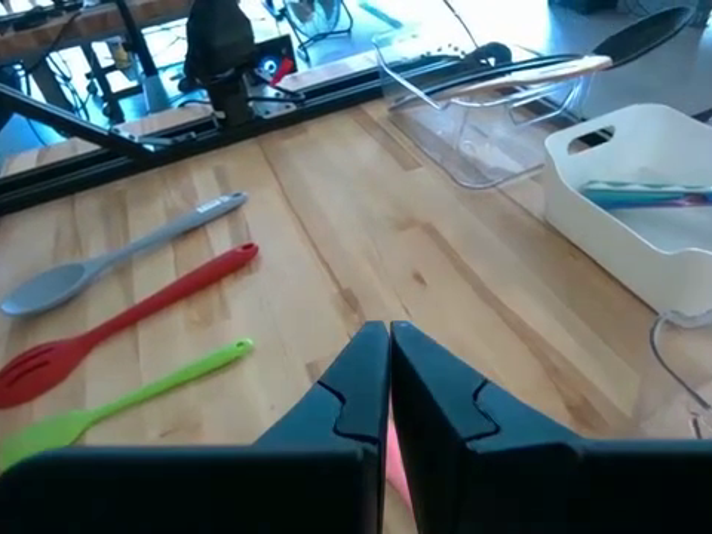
the spot at pixel (74, 350) distance from viewpoint: 433 millimetres
the spot at pixel (604, 380) depth value: 353 millimetres
distance from the spot at pixel (604, 380) to the spot at pixel (340, 359): 332 millimetres
camera-to-spot at pixel (530, 107) distance: 650 millimetres
the spot at pixel (340, 359) vs the spot at pixel (347, 229) nearer camera: the spot at pixel (340, 359)
